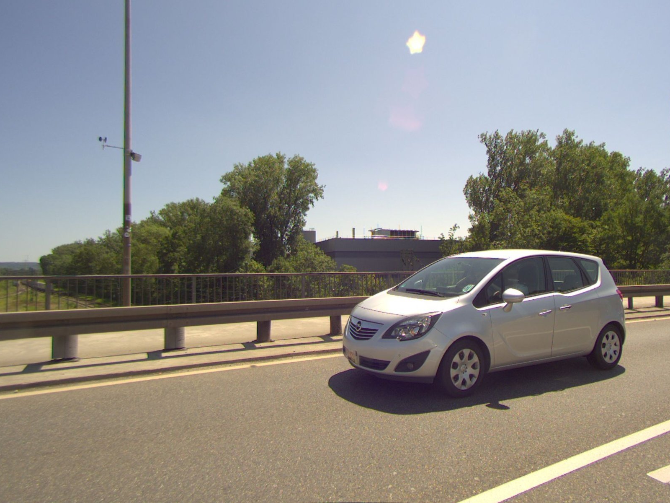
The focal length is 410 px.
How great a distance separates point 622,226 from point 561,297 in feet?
170

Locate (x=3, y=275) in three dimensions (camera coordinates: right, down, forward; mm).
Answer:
(-5694, 400, 7475)

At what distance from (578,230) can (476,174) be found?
23.9m

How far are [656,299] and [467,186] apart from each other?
67.6 m

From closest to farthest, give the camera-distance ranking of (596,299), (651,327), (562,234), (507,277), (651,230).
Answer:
(507,277)
(596,299)
(651,327)
(651,230)
(562,234)

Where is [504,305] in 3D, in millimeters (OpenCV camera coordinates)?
(1959, 603, 4638)

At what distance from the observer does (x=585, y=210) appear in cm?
5940

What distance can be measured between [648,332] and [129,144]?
11.0m

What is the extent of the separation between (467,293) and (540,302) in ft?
3.40

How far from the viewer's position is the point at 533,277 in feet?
18.7

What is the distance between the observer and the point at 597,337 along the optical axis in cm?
554

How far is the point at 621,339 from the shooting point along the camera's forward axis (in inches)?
219

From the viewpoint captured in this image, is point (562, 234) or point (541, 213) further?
point (562, 234)

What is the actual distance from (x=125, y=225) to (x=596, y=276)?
27.8 ft

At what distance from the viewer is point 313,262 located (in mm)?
59053

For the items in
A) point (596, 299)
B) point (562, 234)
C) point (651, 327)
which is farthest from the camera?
point (562, 234)

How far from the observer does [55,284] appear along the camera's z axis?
7.81m

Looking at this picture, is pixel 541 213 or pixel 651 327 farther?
pixel 541 213

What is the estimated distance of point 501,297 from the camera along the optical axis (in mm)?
4679

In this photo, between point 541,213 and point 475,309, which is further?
point 541,213

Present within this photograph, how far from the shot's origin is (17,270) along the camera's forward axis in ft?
24.8

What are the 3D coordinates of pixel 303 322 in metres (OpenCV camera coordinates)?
(-0.62, 1.37, 8.39)

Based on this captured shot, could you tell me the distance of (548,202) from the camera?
152 feet
